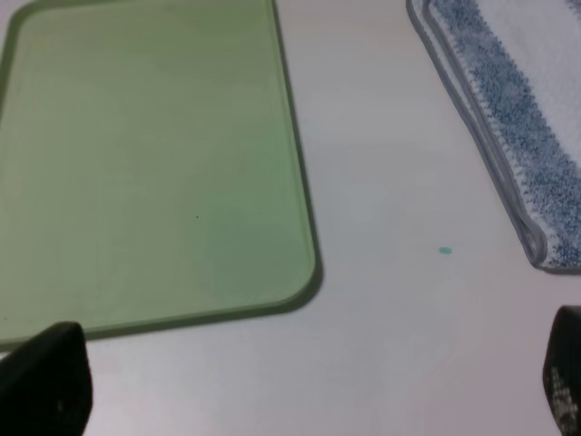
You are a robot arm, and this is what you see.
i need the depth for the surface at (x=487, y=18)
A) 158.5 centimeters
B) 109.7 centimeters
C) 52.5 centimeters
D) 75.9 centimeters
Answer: C
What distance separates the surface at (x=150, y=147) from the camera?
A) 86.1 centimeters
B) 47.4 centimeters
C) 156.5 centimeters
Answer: B
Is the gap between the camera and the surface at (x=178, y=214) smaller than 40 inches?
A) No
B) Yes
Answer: B
